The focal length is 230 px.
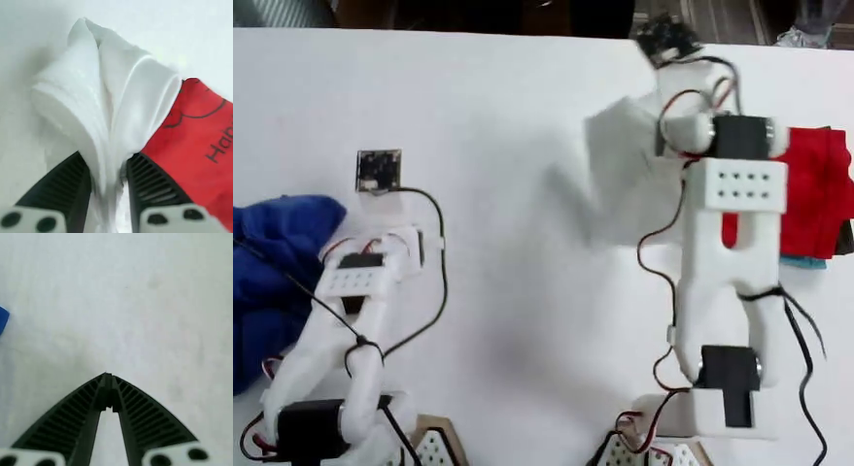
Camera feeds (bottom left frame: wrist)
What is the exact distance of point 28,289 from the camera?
0.169 metres

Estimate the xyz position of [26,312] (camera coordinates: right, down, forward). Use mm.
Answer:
(-63, -26, 167)

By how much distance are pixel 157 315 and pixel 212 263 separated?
0.057 m

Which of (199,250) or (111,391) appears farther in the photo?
(199,250)

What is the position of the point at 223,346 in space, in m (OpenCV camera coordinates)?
(0.073, -0.002, 0.158)

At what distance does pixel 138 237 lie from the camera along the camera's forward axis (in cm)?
17.3

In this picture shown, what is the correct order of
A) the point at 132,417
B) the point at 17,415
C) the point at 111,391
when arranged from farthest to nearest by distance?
the point at 17,415
the point at 111,391
the point at 132,417

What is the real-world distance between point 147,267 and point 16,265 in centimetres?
9.5

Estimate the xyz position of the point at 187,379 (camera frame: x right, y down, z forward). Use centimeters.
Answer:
(4.7, 2.0, 15.5)

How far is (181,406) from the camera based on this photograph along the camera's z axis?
0.500 ft

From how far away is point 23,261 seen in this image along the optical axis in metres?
0.173

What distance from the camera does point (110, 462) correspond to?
149mm

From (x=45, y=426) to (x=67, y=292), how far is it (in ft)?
0.347

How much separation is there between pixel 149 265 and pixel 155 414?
0.377ft

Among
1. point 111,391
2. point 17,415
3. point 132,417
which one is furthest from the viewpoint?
point 17,415

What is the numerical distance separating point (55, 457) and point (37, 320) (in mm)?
112

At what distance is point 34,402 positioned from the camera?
0.157m

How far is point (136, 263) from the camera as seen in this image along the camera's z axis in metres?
0.170

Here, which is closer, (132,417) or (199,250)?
(132,417)

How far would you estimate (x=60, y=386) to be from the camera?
0.517ft

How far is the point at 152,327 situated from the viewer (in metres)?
0.162

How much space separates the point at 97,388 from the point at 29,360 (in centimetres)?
6.7

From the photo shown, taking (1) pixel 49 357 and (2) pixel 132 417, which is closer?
(2) pixel 132 417
